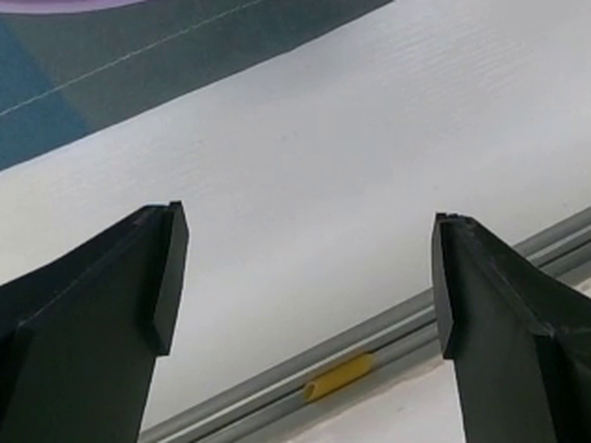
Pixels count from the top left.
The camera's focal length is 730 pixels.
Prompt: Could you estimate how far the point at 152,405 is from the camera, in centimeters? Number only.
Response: 34.7

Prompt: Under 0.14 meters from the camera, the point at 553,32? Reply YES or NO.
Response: NO

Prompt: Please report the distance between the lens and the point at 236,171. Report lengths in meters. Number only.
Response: 0.280

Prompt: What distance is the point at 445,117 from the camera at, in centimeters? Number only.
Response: 29.7

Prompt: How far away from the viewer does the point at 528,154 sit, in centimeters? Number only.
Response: 32.6

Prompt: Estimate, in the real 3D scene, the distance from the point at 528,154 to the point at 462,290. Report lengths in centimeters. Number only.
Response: 21.9

